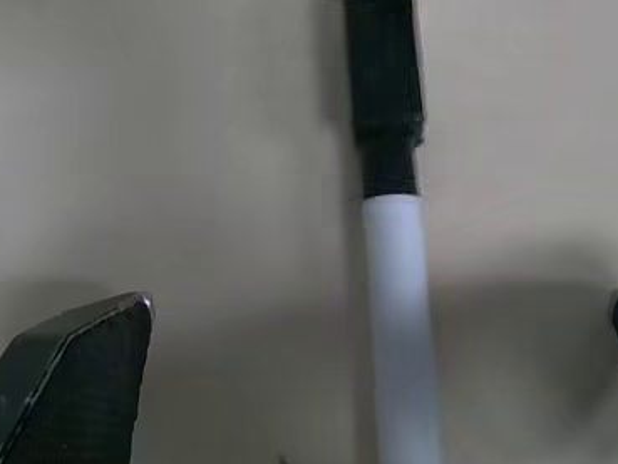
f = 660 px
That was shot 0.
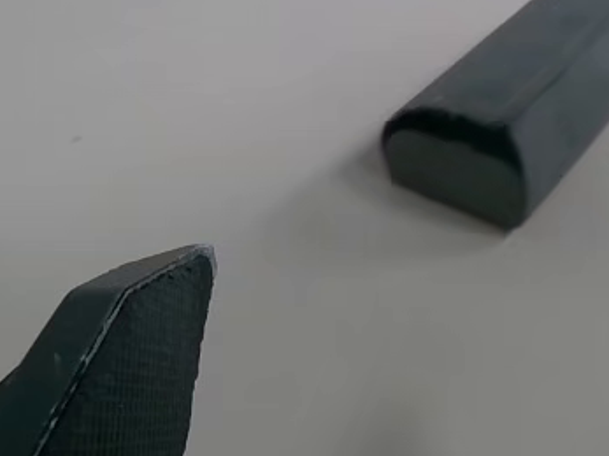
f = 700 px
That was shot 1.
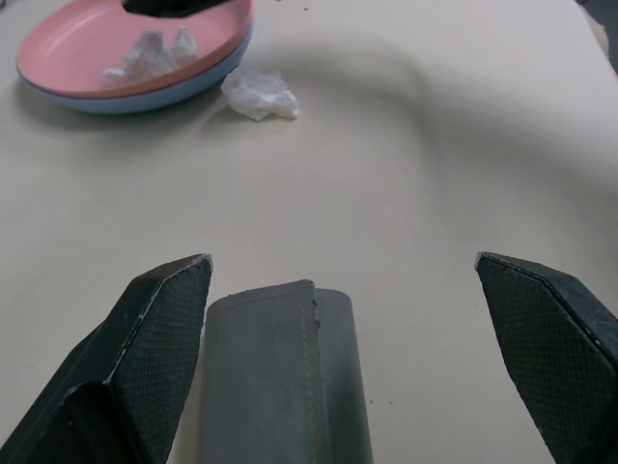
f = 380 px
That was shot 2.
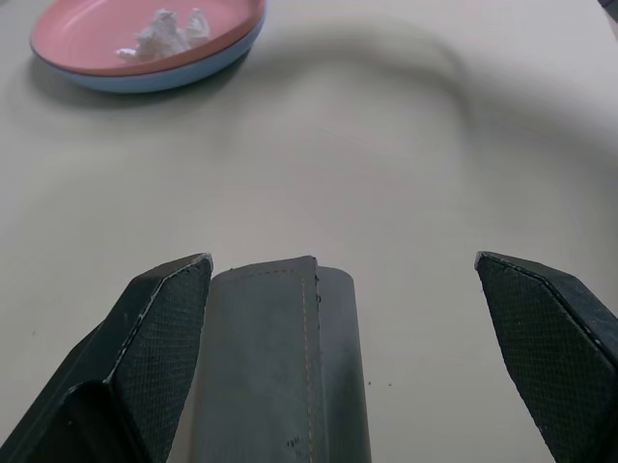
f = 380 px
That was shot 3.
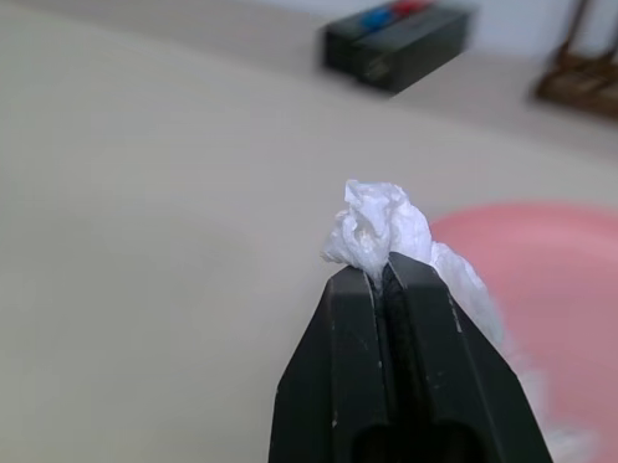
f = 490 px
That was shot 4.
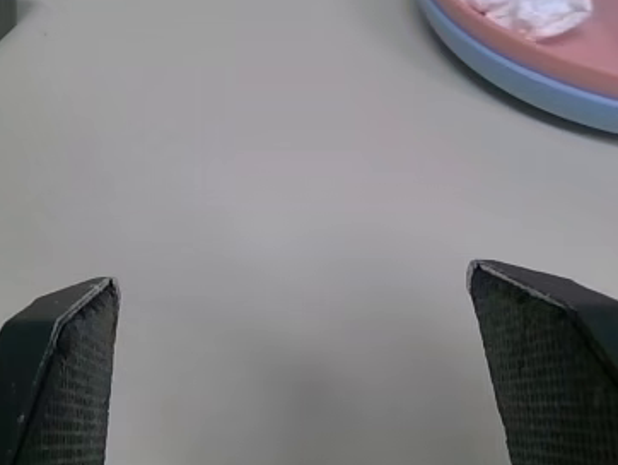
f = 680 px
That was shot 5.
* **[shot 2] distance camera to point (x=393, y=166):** 237 mm.
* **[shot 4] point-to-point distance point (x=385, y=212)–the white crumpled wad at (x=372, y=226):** 7 mm.
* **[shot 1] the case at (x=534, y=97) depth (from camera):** 224 mm.
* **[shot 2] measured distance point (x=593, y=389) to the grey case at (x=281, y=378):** 96 mm.
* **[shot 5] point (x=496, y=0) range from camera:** 283 mm.
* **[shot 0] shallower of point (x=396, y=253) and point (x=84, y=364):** Point (x=84, y=364).
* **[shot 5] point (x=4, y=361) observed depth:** 66 mm.
